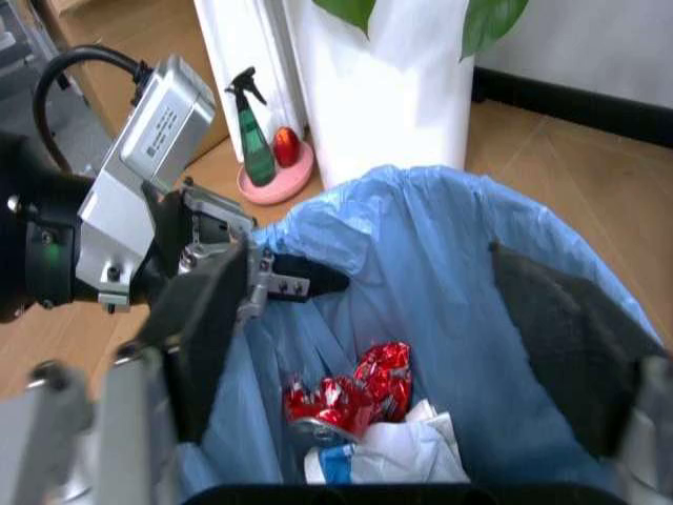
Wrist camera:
Tell me if point [551, 52] is farther away than the red wrapper near [351, 395]. -> yes
Tell me if point [314, 267] is farther away than point [133, 153]. -> yes
Tell me if point [303, 59] is farther away than the trash bin near [452, 264]. -> yes
Tell me if point [392, 412] is farther away than point [286, 284]. -> yes
Estimate the real-world distance between point [551, 52] and the trash bin near [452, 264]. Reply in plain English. -> Measured in 3D, the distance from point [551, 52] to the trash bin near [452, 264] is 827 millimeters.
i need the depth for point [73, 320]
Reply in plain English. -> Relative to the camera, point [73, 320] sits at a depth of 801 millimeters.
